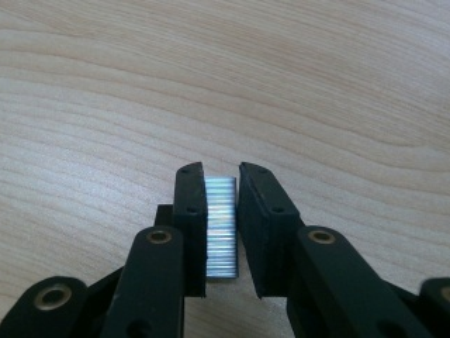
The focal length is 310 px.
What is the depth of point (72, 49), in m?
0.153
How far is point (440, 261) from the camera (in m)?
0.110
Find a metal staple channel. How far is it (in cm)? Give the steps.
Pixel: (221, 265)
Edge pixels: (220, 176), (222, 277)
Size in pixels = √((222 − 220)² + (277 − 176)²) = 101 px
True size ≈ 3.3 cm
Distance from the camera = focal length × true size / size in pixels = 310 × 3.3 / 101 = 10.1 cm
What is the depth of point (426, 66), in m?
0.141
